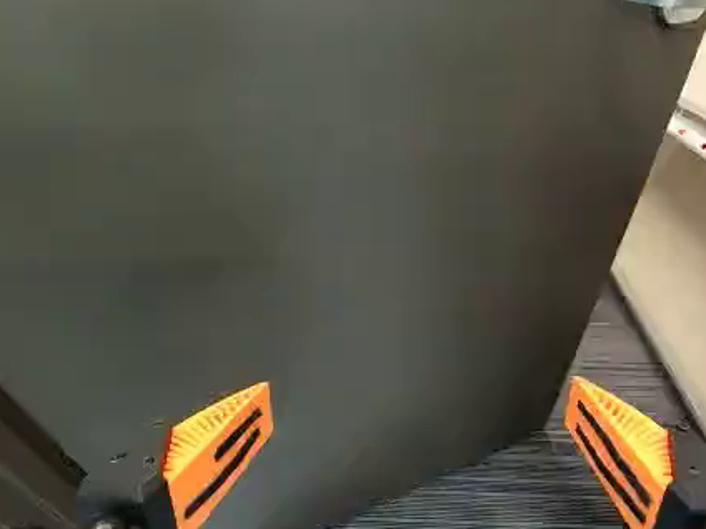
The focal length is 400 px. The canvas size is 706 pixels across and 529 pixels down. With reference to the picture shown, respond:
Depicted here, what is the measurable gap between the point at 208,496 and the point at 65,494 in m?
0.550

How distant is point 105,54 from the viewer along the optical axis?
13.26 inches

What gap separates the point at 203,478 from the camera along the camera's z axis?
13.9 centimetres

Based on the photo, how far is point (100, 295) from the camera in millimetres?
440

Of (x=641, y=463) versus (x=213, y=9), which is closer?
(x=641, y=463)

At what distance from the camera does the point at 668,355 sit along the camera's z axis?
3.696 feet

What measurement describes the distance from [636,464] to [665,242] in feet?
4.664

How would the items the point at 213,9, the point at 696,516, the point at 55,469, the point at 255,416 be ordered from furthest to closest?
1. the point at 55,469
2. the point at 213,9
3. the point at 255,416
4. the point at 696,516

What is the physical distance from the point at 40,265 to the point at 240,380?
0.242m

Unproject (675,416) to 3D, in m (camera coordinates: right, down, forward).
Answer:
(0.919, 0.433, 0.978)

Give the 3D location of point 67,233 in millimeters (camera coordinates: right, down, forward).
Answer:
(-254, -26, 401)

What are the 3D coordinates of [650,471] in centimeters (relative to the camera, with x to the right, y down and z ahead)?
(9.1, 6.3, 10.5)

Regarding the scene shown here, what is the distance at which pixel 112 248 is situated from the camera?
16.36 inches

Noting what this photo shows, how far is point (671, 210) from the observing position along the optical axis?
3.786ft

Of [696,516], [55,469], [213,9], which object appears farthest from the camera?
[55,469]

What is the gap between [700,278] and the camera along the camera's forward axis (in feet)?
3.299

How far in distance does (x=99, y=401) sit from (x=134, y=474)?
0.462m

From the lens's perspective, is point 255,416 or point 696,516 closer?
point 696,516

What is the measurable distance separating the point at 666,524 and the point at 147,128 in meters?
0.414

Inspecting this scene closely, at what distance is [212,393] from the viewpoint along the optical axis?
0.536 meters

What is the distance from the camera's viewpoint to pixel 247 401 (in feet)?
0.566

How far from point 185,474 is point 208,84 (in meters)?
0.315

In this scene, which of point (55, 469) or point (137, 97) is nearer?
point (137, 97)
